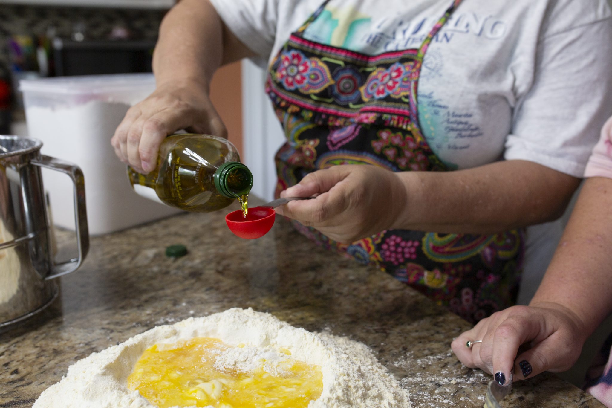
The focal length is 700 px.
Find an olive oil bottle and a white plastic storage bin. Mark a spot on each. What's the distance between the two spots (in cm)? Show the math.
Olive oil bottle: pixel (196, 174), depth ≈ 74.0 cm
White plastic storage bin: pixel (88, 145), depth ≈ 101.2 cm
Offset in the image plane ≈ 20.6 cm
Depth offset = 101.2 − 74.0 = 27.2 cm
Total distance = √(offset in the image plane² + depth offset²) = √(20.6² + 27.2²) = 34.1 cm
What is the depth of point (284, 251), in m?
0.988
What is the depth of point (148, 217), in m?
1.116
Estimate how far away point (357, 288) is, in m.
0.874
